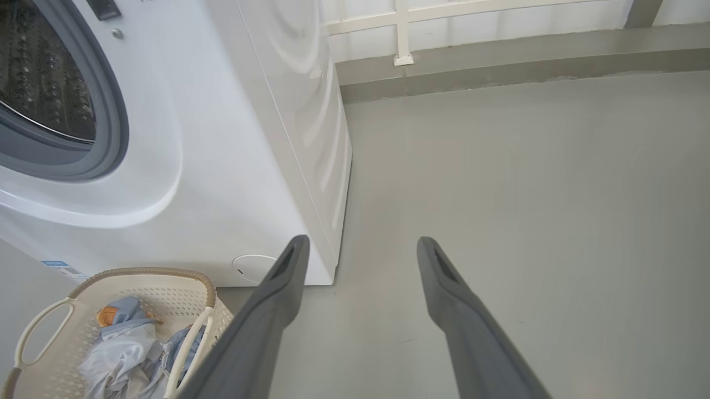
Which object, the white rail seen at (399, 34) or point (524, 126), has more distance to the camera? the white rail seen at (399, 34)
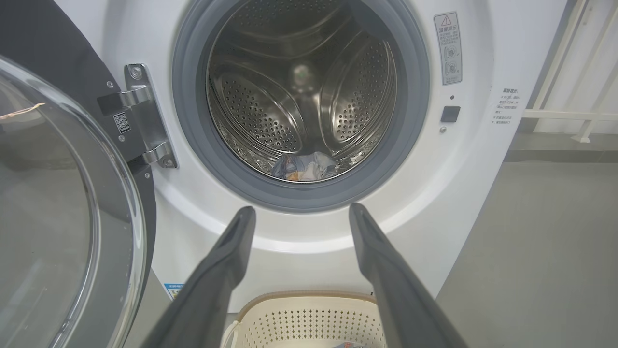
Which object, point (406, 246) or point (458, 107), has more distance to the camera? point (406, 246)
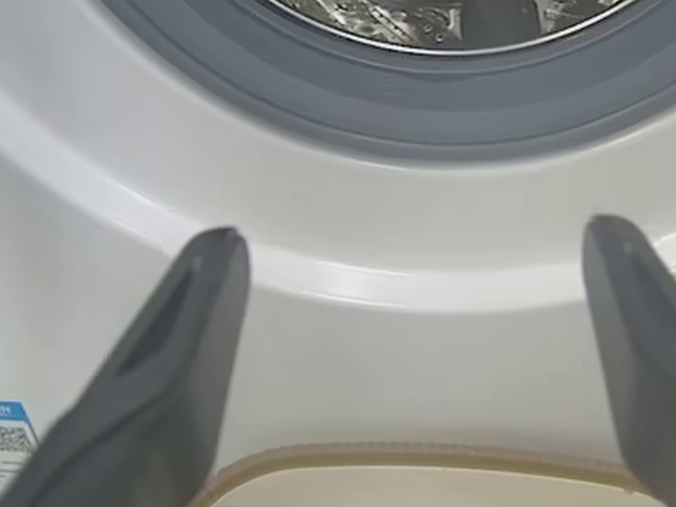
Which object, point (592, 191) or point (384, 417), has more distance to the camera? point (384, 417)
